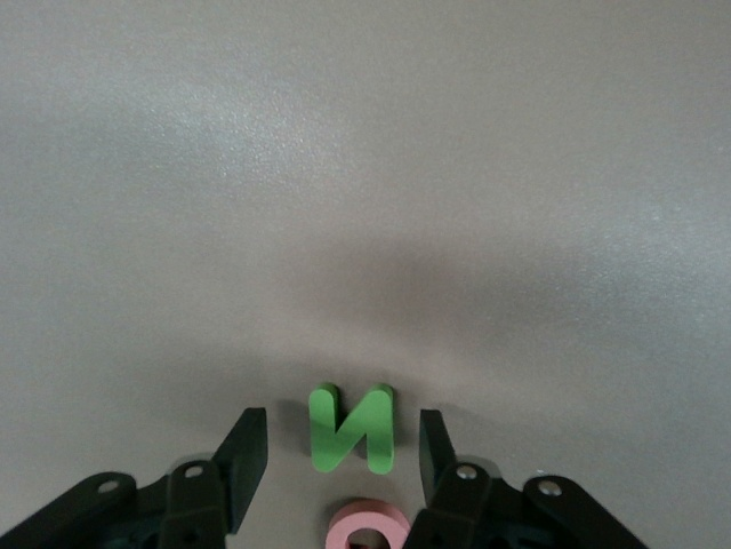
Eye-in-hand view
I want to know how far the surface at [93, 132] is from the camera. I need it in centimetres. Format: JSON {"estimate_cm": 15.7}
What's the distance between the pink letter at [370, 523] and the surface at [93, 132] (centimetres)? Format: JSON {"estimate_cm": 17.4}
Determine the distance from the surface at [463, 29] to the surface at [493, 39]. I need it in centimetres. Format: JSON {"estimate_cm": 1.1}
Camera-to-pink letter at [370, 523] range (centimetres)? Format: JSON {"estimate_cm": 16.3}
